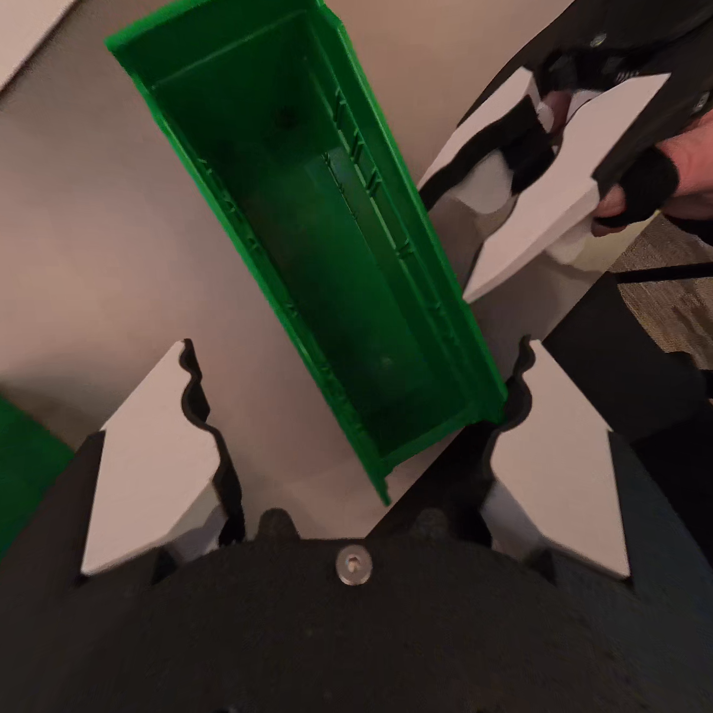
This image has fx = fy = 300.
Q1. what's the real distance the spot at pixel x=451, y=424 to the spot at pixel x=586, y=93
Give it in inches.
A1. 7.8 inches

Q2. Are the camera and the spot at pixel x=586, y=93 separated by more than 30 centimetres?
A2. no

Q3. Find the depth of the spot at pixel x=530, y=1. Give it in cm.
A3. 25.1 centimetres

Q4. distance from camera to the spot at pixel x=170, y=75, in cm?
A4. 15.3 centimetres

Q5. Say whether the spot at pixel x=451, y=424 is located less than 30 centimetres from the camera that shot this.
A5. yes

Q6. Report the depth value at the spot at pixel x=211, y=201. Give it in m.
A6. 0.141 metres

